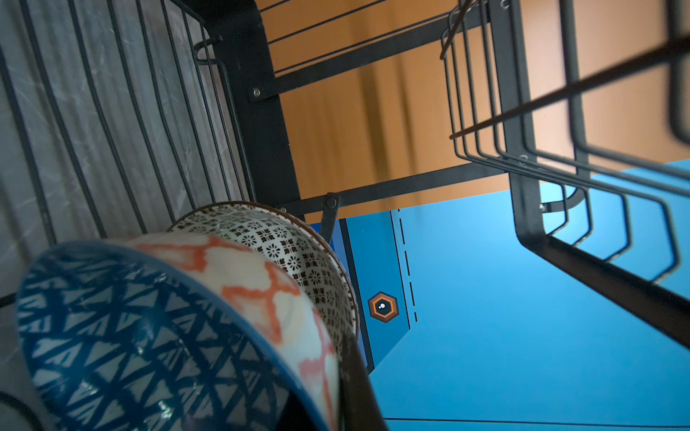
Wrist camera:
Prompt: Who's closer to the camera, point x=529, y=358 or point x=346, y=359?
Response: point x=346, y=359

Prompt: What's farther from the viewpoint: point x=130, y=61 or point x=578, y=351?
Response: point x=578, y=351

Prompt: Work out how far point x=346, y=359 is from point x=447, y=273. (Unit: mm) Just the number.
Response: 300

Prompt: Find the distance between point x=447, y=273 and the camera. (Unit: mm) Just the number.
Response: 337

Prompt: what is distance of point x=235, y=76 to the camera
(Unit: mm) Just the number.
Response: 213

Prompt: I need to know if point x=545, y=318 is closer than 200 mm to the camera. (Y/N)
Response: N.

